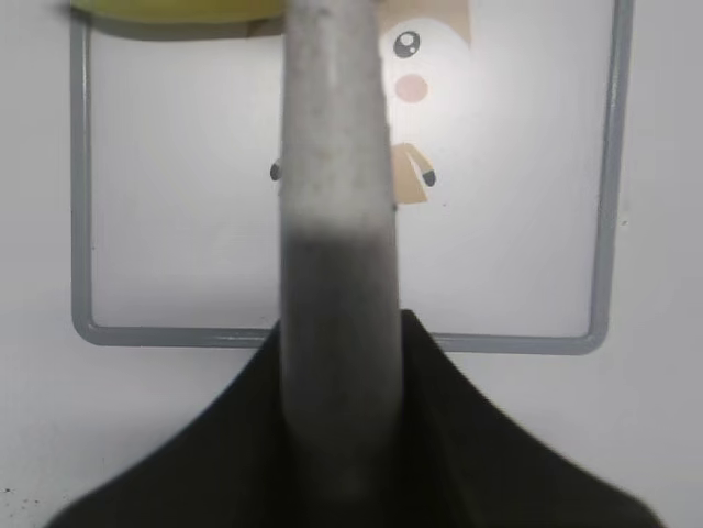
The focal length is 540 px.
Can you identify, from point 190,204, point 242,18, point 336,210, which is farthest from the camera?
point 190,204

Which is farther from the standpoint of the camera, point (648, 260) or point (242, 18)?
point (648, 260)

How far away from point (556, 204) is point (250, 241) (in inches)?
5.00

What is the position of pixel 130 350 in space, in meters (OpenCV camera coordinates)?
(-0.096, 0.046, 0.233)

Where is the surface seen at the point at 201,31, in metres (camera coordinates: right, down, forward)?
(-0.061, -0.085, 0.218)

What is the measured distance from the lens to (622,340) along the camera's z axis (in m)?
0.232

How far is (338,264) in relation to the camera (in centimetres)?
8.8

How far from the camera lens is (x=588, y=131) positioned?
220 mm

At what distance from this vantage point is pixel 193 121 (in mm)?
221

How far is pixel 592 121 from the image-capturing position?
8.65 inches

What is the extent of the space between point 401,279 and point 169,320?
99mm

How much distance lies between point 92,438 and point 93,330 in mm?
49

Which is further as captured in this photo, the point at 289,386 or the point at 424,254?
the point at 424,254

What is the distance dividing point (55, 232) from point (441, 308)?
6.51 inches

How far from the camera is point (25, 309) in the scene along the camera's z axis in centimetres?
23.2

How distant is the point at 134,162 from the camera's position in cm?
22.3

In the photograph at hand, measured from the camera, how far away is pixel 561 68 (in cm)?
21.8

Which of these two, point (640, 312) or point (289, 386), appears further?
point (640, 312)

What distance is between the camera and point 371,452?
0.289 ft

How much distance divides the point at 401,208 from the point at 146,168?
0.348ft

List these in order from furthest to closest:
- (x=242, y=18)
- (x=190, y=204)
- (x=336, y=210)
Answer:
(x=190, y=204)
(x=242, y=18)
(x=336, y=210)

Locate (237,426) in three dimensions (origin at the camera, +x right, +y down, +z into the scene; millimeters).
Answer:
(-16, 26, 77)

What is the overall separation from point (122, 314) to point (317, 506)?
16.7 centimetres
